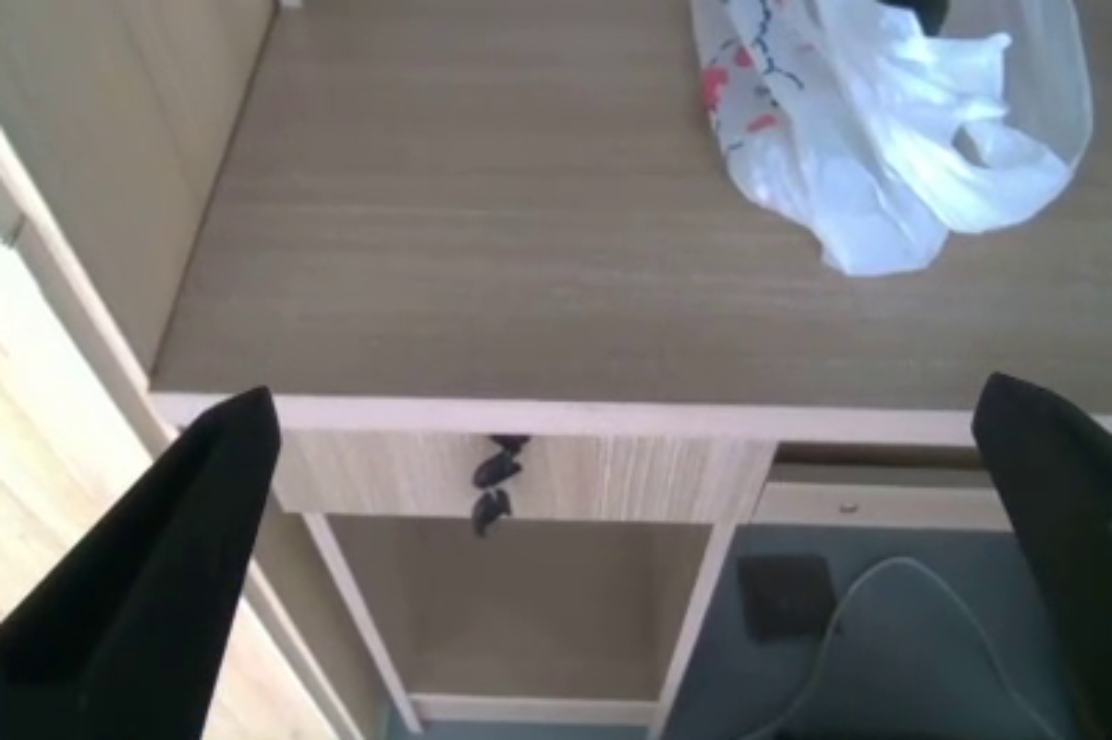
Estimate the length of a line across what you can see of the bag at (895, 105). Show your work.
Real size ≈ 20.6 cm
Opposite edges: (705, 105), (1091, 105)
Size in pixels = 1091 - 705 = 386 px
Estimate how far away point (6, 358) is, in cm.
39.2
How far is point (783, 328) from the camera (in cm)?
45.7
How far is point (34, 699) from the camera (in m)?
0.08
